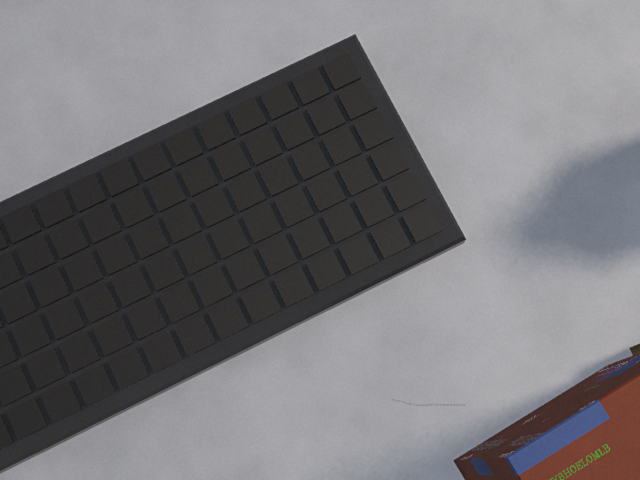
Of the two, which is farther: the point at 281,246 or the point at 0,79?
the point at 0,79

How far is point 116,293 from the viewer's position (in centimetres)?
56.8

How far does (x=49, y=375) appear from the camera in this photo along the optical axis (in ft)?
1.825

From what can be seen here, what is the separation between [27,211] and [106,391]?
105mm

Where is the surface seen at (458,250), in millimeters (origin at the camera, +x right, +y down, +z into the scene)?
(75, 6, 587)

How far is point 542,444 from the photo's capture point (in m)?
0.404

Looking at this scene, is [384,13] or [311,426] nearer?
[311,426]

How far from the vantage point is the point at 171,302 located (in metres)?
0.564

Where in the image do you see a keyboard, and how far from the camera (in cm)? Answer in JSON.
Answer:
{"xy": [205, 244], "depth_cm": 57.0}

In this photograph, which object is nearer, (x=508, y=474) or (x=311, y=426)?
(x=508, y=474)

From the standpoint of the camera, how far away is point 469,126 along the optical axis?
60.1 centimetres

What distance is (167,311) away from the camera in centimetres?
56.3

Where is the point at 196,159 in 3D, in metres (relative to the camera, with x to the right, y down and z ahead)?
(-0.066, -0.043, 0.583)

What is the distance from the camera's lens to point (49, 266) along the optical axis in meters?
0.571

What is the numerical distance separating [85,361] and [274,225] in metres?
0.120

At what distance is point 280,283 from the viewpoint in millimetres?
566

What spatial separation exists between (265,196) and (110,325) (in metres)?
0.106

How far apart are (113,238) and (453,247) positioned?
181 millimetres
